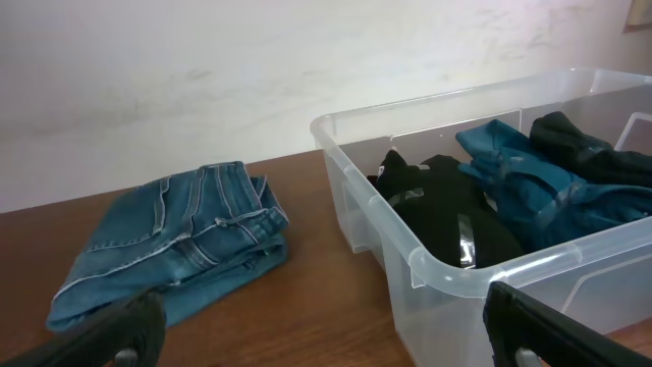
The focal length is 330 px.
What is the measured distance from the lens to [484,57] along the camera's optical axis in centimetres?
65.9

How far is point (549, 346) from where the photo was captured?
0.226 ft

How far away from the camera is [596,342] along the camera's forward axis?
2.42 inches

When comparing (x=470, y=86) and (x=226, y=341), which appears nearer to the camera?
(x=226, y=341)

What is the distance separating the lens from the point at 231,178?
460mm

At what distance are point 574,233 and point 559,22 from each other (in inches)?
23.13

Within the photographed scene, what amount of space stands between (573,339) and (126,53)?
0.619 metres

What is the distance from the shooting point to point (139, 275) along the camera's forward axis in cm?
30.8

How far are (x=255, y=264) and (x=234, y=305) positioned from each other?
0.045m

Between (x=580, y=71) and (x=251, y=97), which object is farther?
(x=251, y=97)

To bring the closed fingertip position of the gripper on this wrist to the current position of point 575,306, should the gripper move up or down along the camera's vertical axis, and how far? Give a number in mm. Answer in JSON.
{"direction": "down", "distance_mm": 49}

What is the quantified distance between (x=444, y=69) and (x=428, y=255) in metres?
0.575

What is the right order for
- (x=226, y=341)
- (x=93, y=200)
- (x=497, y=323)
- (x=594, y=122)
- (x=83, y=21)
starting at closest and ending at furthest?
1. (x=497, y=323)
2. (x=226, y=341)
3. (x=594, y=122)
4. (x=83, y=21)
5. (x=93, y=200)

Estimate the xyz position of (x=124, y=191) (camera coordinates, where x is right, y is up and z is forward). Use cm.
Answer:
(-36.7, -1.2, 59.5)

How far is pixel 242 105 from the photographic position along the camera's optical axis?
0.588 metres

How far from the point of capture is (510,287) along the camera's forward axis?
86 mm

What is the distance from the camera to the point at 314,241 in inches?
16.12

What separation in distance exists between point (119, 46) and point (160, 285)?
39.7 centimetres

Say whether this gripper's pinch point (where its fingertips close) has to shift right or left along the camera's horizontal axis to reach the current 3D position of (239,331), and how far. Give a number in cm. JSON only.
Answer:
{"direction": "left", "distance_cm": 8.0}

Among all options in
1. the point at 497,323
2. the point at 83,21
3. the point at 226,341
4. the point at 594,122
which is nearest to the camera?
the point at 497,323

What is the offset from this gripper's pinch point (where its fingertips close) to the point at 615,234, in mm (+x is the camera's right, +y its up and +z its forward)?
(154, 7, 79)

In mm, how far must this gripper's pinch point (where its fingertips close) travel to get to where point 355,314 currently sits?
232

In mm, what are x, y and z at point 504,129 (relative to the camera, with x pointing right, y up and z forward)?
(220, 68, 409)

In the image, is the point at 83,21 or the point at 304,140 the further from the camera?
the point at 304,140

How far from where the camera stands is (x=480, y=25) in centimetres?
62.9

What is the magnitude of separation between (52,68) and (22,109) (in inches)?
3.32

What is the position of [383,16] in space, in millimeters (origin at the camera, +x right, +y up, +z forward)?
(99, 294, 579)
